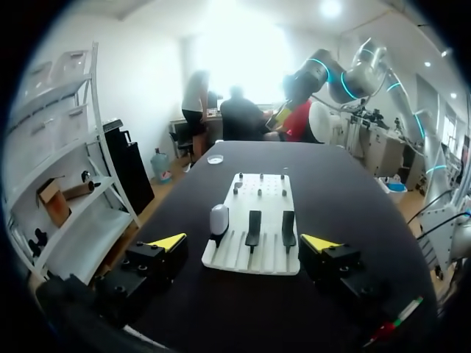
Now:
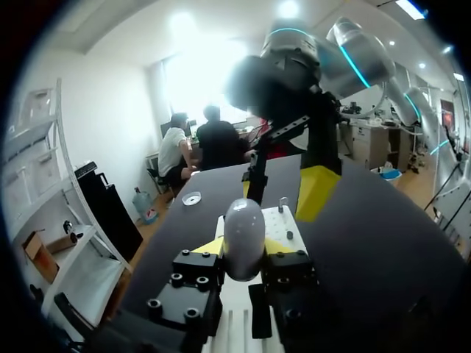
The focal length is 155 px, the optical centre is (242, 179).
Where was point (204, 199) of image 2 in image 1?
[224, 161]
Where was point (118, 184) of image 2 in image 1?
[141, 143]
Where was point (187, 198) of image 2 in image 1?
[211, 158]
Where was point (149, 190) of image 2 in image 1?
[168, 153]
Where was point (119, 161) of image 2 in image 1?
[144, 122]
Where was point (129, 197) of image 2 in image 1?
[148, 156]
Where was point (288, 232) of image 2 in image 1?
[283, 190]
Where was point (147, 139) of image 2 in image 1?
[174, 105]
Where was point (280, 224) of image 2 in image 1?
[279, 186]
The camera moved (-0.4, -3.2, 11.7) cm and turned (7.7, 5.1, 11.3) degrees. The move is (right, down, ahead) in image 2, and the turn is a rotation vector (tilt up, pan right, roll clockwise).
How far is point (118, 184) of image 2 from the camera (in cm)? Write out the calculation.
In image 1: (141, 143)
Lens distortion: too large to triangulate
Depth by eye ≈ 151.7 cm
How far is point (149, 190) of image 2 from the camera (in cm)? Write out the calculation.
In image 1: (168, 153)
Lens distortion: too large to triangulate
Depth by eye ≈ 214.6 cm
